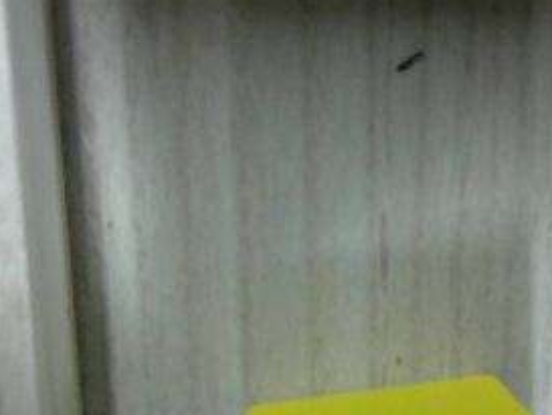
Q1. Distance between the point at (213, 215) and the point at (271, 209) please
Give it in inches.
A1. 0.4 in.

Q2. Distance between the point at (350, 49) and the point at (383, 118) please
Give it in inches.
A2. 0.5 in.

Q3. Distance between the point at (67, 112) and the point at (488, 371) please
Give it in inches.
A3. 3.7 in.

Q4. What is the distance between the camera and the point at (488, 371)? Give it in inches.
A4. 7.2 in.

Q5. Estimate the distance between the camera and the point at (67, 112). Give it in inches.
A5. 6.6 in.

